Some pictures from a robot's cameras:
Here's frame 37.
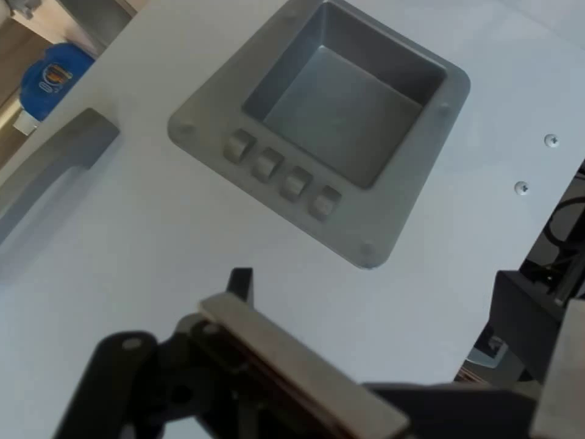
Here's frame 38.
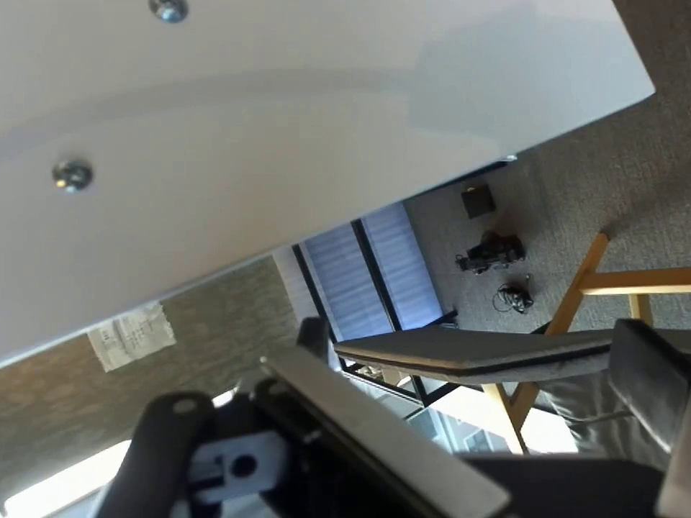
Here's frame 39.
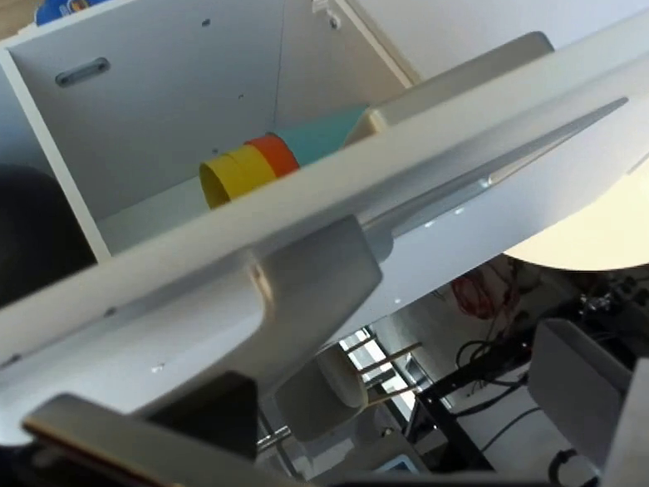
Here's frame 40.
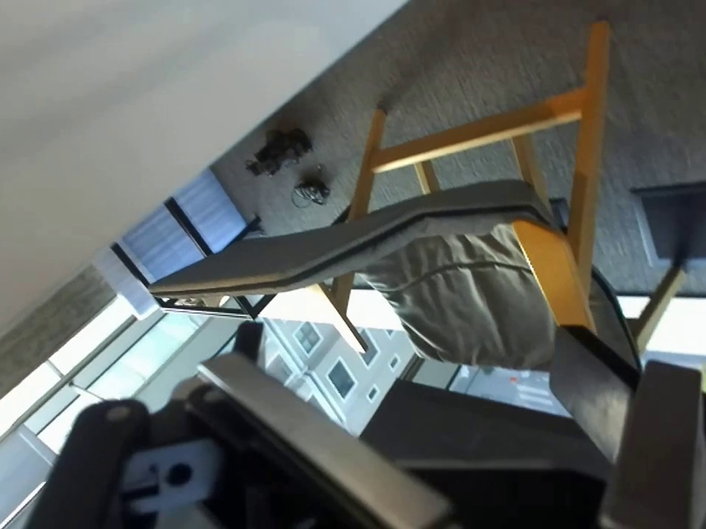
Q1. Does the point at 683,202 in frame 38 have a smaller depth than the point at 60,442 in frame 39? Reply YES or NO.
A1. NO

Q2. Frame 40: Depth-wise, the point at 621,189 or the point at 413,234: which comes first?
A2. point at 413,234

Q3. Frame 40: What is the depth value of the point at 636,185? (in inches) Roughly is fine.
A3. 66

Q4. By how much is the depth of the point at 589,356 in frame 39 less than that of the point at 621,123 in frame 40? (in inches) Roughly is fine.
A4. 56

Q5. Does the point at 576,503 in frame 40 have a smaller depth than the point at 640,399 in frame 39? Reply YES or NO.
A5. YES

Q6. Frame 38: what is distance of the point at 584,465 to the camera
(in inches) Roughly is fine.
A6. 4

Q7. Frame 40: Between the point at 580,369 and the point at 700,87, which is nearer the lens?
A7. point at 580,369

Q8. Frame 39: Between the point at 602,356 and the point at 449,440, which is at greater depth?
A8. point at 449,440

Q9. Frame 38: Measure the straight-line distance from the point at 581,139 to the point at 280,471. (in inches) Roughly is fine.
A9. 77

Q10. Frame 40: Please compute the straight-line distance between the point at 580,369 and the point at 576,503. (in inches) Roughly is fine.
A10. 3

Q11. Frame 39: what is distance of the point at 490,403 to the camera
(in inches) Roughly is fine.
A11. 82

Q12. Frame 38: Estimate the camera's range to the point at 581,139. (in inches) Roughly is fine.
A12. 72

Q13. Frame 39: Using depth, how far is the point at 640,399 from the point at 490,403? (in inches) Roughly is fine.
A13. 82

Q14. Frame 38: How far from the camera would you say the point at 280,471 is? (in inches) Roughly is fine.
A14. 4

